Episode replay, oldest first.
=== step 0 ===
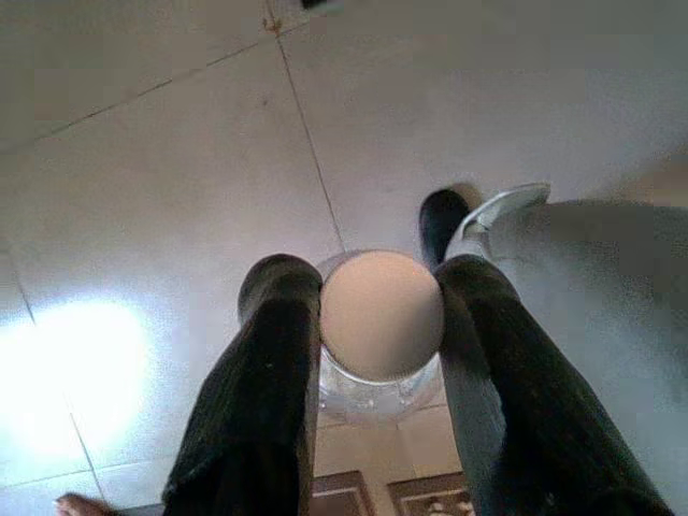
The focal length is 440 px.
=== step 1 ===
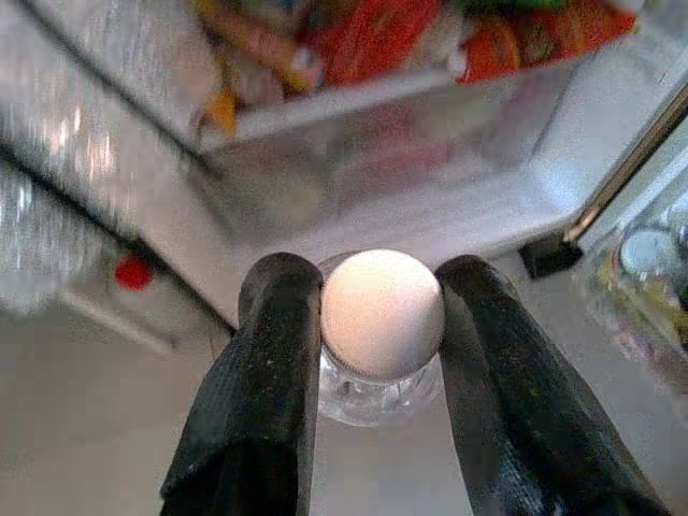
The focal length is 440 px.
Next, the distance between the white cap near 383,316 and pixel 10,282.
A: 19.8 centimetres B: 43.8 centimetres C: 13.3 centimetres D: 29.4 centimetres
D
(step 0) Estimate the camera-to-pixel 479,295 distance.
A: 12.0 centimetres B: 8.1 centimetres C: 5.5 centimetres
B
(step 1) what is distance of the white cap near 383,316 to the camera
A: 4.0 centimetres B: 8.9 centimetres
B
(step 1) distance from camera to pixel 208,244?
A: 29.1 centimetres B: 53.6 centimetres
B
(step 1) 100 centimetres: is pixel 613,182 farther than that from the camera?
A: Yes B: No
B
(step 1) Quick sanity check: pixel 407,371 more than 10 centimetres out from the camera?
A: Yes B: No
B
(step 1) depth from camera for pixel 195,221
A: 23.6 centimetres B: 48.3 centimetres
B
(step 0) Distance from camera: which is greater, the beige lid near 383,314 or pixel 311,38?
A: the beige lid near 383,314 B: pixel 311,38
B
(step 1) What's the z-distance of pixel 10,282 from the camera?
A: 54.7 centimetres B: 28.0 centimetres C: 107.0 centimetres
B
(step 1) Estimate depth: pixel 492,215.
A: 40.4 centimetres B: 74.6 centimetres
B
